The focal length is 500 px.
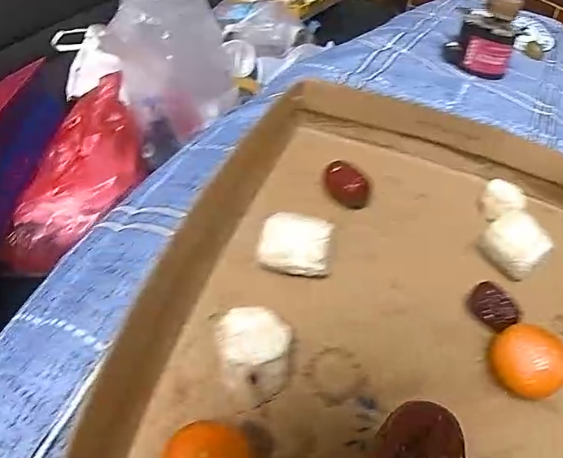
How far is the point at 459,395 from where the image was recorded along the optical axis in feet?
0.640

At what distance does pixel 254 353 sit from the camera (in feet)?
0.600

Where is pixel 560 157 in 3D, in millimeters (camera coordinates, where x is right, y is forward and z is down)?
(175, 286, -54)

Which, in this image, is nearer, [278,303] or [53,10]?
[278,303]

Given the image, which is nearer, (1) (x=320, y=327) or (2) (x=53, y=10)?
(1) (x=320, y=327)

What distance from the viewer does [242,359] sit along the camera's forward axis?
7.07 inches

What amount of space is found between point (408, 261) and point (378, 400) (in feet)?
0.277

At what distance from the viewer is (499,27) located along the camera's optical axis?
42.9 cm

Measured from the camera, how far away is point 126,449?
175 mm

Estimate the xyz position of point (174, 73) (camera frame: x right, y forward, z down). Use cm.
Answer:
(-16.4, 70.6, -23.1)

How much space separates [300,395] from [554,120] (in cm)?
36.0

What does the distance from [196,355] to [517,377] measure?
0.449ft

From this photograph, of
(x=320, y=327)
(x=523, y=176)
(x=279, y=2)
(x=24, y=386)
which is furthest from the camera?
(x=279, y=2)

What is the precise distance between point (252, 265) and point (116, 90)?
0.541m

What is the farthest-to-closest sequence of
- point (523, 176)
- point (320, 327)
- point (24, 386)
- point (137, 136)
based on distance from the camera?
point (137, 136) > point (523, 176) > point (320, 327) > point (24, 386)

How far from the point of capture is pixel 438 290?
23.9 cm

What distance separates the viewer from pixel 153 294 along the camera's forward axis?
0.196 meters

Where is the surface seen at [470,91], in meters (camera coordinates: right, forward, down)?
(0.162, 0.420, -0.131)

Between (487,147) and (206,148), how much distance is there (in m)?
0.180

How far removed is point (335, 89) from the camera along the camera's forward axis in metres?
0.316

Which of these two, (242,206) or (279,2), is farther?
(279,2)

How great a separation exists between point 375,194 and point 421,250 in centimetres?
4.9

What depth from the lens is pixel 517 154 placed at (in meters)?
0.297
